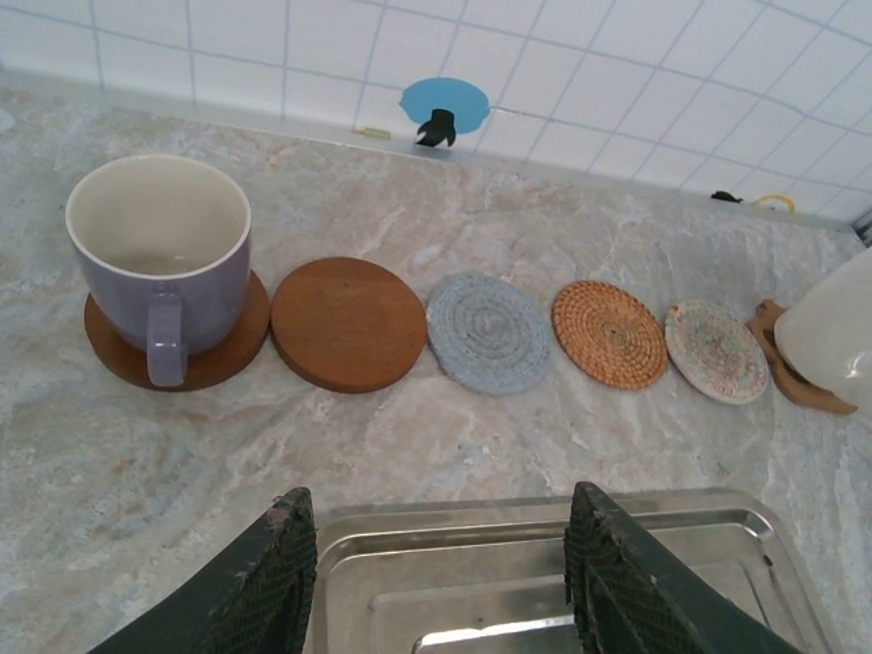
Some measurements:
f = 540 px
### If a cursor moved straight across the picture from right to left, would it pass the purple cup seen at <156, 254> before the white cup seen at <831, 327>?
No.

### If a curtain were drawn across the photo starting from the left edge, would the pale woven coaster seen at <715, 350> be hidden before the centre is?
No.

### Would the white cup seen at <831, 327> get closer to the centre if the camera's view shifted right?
Yes.

